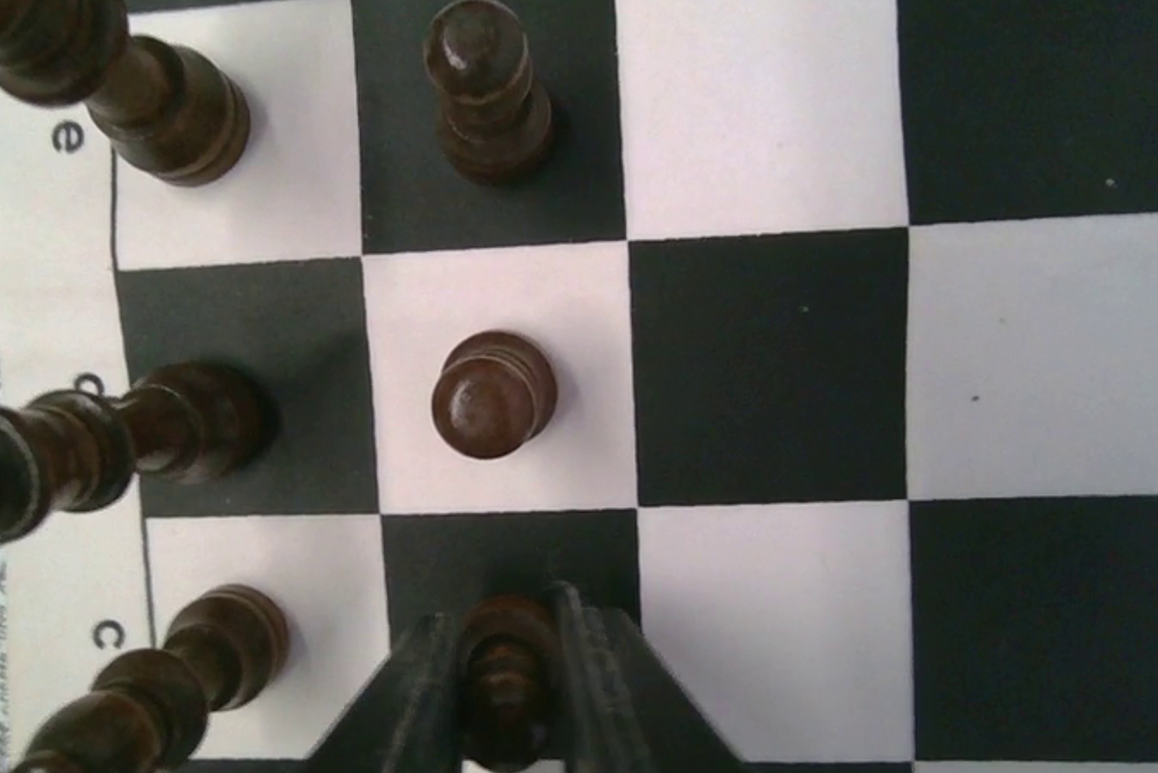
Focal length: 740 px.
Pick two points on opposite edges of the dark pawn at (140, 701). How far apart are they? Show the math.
True span: about 1.4 cm
Edges: (107, 665), (190, 755)
Span in pixels = sqrt((190 - 107)^2 + (755 - 665)^2) = 122 px
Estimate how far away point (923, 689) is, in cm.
10.2
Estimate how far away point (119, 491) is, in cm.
7.9
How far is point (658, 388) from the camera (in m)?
0.103
